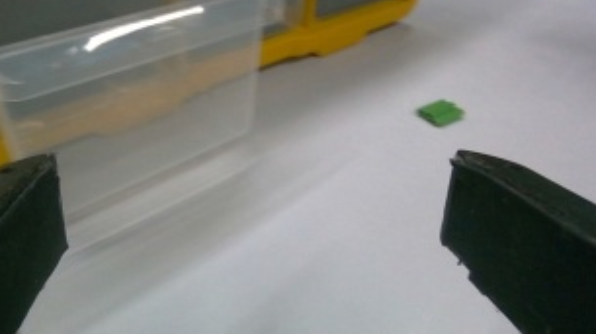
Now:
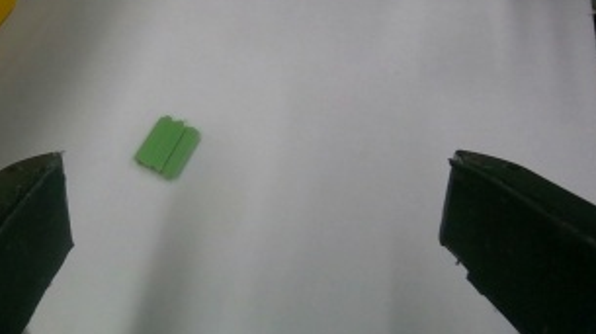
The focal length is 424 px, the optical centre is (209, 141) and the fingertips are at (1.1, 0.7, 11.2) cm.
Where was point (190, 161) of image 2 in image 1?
[454, 122]
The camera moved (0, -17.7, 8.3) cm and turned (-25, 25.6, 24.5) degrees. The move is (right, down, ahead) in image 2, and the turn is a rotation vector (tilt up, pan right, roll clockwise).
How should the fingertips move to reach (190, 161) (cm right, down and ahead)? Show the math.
In image 1: (454, 122)
Lens distortion: small
Corrected for the turn = (454, 122) rotated by (25, -25.6, -24.5) degrees = (194, -128)
Parallax in y = -128 - 161 = -289 px
Pixels from centre = -128 - 141 = -269 px
Depth = (focal length * move down - pixels from centre * move ahead) / parallax = (424 * (-17.7) - (-269) * 8.3) / (-289) = (-7504.8 - (-2232.7)) / (-289) = -5272.1 / (-289) = 18.2 cm
Right of the camera = (x - centre x) * depth / focal length = (190 - 209) * 18.2 / 424 = -0.8 cm
Down from the camera = (y - centre y) * depth / focal length = (161 - 141) * 18.2 / 424 = 0.9 cm
Offset = (right, down, depth) - fingertips = (-0.8, 0.9, 18.2) - (1.1, 0.7, 11.2) = (-1.9, 0.2, 7.0) cm
Between the fingers? no
